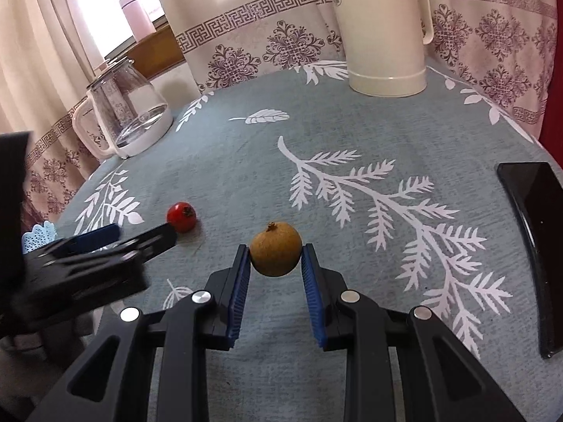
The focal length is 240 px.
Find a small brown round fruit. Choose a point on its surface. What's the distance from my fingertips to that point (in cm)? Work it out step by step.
Where the fingertips would meet: pixel (277, 256), depth ≈ 12.9 cm
Small brown round fruit: pixel (274, 248), depth ≈ 11.4 cm
Ahead = object depth - fingertip depth = 11.4 - 12.9 = -1.5 cm
Right of the fingertips ≈ -0.2 cm
Down from the fingertips ≈ -0.8 cm
Distance = √(ahead² + right² + down²) = √((-1.5)² + (-0.2)² + (-0.8)²) = 1.7 cm
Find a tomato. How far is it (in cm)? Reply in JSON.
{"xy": [180, 215], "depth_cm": 21.2}
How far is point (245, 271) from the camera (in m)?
0.10
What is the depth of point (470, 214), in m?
0.14
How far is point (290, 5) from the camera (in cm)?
40.5
